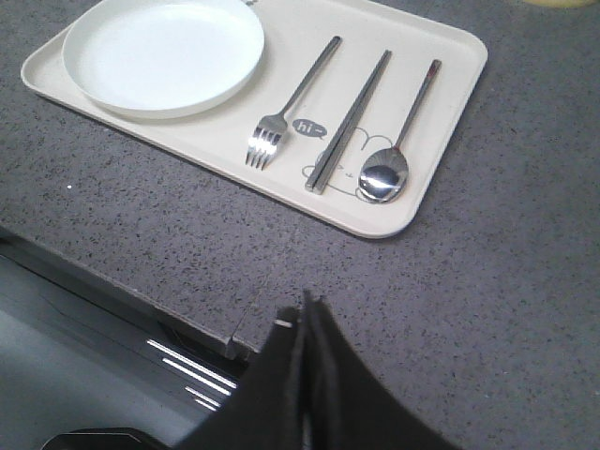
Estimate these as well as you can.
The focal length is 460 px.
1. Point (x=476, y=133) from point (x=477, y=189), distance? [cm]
About 6.2 centimeters, straight-line.
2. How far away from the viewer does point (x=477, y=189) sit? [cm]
Point (x=477, y=189) sits about 37.3 centimeters away.
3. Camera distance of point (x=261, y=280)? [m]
The camera is 0.328 meters from point (x=261, y=280).
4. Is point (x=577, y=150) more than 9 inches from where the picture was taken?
yes
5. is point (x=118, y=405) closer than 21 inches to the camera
no
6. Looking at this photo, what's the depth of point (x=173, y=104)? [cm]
Its depth is about 41.2 centimeters.
